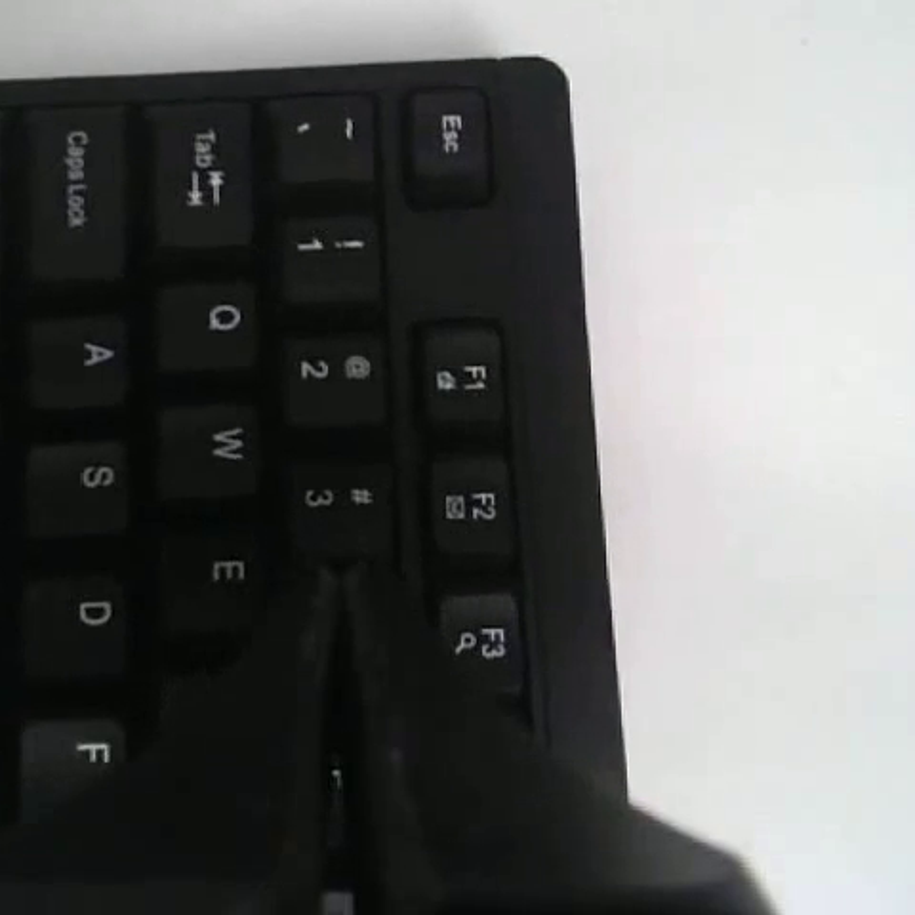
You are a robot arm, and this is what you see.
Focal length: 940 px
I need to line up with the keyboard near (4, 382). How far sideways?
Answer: 5cm left
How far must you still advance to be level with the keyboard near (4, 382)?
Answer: 3cm
